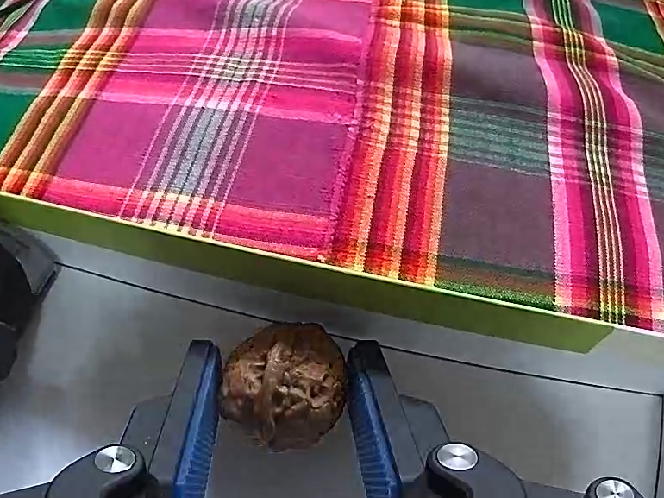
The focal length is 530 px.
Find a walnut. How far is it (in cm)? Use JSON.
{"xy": [284, 387], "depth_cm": 10.5}
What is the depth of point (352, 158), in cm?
16.7
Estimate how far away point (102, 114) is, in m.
0.188
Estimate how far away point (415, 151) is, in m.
0.167
